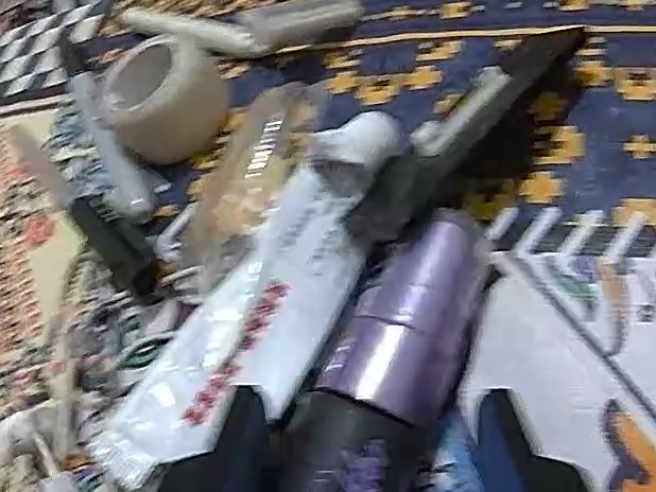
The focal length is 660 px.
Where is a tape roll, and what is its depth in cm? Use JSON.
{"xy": [168, 99], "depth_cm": 18.0}
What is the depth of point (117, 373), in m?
0.168
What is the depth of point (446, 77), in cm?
17.5
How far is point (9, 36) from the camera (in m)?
0.304
